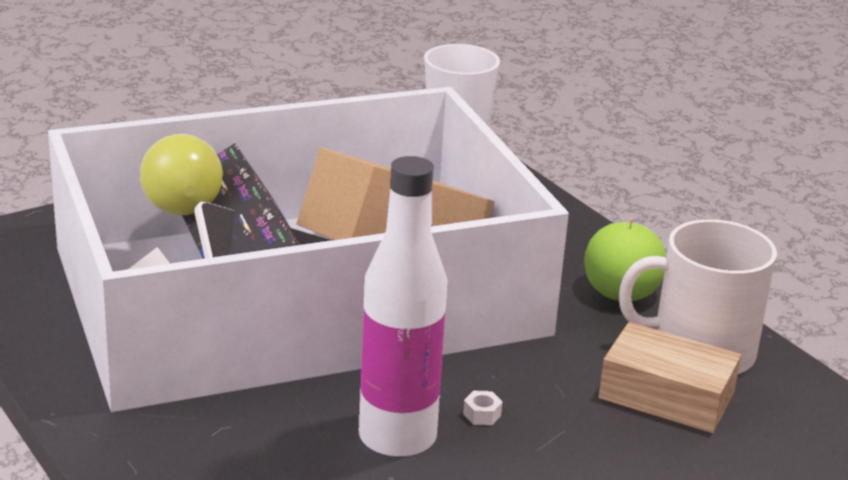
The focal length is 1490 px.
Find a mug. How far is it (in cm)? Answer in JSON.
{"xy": [707, 291], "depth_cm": 120.2}
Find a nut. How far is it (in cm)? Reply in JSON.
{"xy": [482, 407], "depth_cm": 116.3}
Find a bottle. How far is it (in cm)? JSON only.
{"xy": [403, 321], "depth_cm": 106.6}
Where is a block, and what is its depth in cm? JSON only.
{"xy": [669, 376], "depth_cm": 117.1}
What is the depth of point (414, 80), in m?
3.70
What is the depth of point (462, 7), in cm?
415.6
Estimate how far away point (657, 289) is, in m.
1.36
